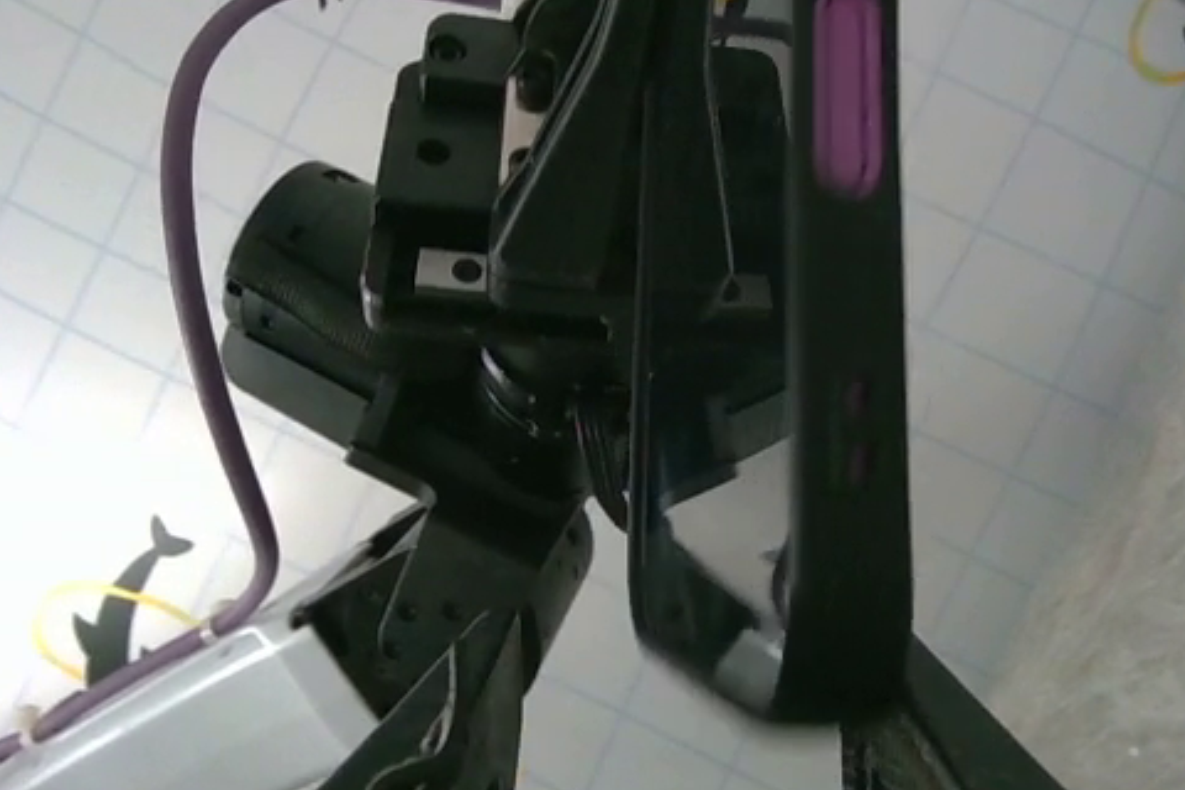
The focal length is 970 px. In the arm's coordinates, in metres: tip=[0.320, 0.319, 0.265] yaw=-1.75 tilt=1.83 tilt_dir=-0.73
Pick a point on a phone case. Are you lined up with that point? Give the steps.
Phone case: at (848, 280)
Spot straight below the gripper: right of the picture
Gap right in the picture ≈ 0.037 m, after correcting for the viewing angle (in raw pixels, the point is left of the landing spot)
Gap up in the picture ≈ -0.023 m
Picture right, in the arm's axes = (cos(yaw), sin(yaw)) = (cos(-1.75), sin(-1.75)) = (-0.178, -0.984)
Picture up, in the arm's axes = (-sin(yaw), cos(yaw)) = (0.984, -0.178)
Move = gap right · picture right + gap up · picture up = 0.037 · (-0.178, -0.984) + (-0.023) · (0.984, -0.178) = (-0.029, -0.032) m
New position = tip + move = (0.320, 0.319) + (-0.029, -0.032) = (0.291, 0.287) m
Length of the move = √((-0.029)² + (-0.032)²) = 0.043 m
Lined up (within 0.02 m)? 0.043 ≥ 0.02, so no
